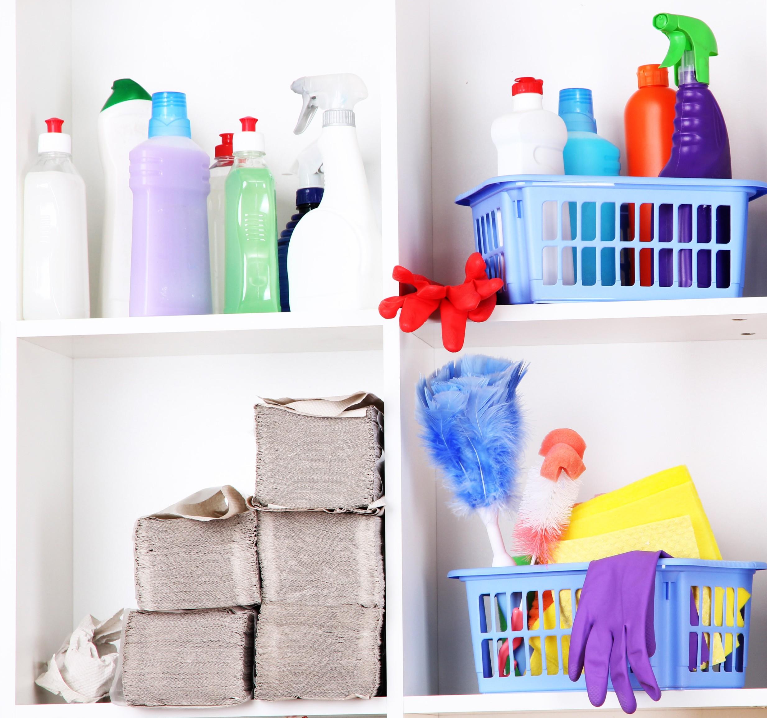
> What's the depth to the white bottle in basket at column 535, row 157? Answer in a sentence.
Along the camera's viewing axis, the white bottle in basket at column 535, row 157 is 140.0 centimeters out.
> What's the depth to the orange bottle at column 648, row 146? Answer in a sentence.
Along the camera's viewing axis, the orange bottle at column 648, row 146 is 147.9 centimeters out.
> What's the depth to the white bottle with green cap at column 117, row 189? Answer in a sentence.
Along the camera's viewing axis, the white bottle with green cap at column 117, row 189 is 151.9 centimeters out.
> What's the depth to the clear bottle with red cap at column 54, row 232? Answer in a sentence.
Along the camera's viewing axis, the clear bottle with red cap at column 54, row 232 is 144.8 centimeters out.
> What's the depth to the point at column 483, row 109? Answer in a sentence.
Along the camera's viewing axis, the point at column 483, row 109 is 161.6 centimeters out.
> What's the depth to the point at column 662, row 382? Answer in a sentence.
Along the camera's viewing axis, the point at column 662, row 382 is 156.2 centimeters out.
